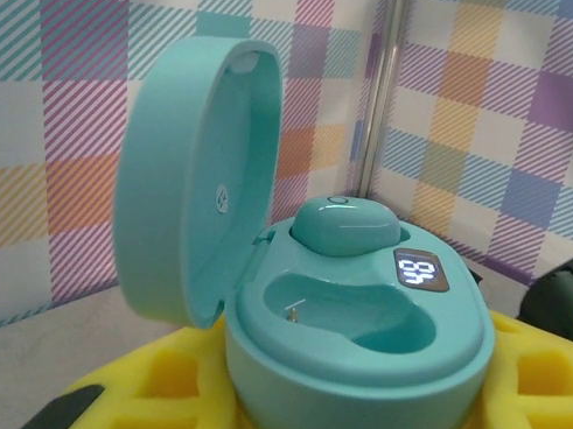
What's the overall length of the teal earbud (mm)? No need to be exact.
Answer: 20mm
what's the real distance the teal charging case at (361, 332) to the teal earbud at (335, 225)
I need it in mm. No need to be exact.
Answer: 21mm
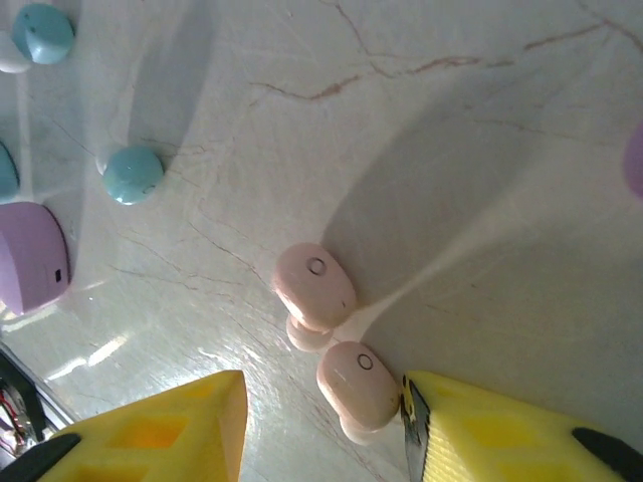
what's the real distance the pale pink earbud at (356, 382) to the purple case at (34, 265)
(1) 355mm
(2) 81mm
(3) 744mm
(4) 170mm
Answer: 4
